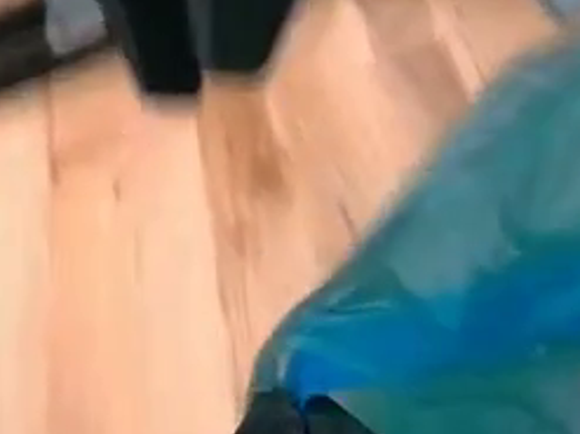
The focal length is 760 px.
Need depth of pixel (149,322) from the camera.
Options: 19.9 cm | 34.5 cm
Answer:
34.5 cm
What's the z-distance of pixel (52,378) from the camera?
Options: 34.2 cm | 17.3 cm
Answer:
34.2 cm
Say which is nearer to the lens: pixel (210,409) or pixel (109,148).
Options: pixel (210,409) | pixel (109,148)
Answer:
pixel (210,409)
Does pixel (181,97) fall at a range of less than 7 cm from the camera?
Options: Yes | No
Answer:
No
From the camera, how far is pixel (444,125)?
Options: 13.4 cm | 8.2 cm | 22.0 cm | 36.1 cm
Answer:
36.1 cm
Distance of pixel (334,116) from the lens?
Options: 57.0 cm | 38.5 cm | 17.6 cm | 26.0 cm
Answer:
38.5 cm
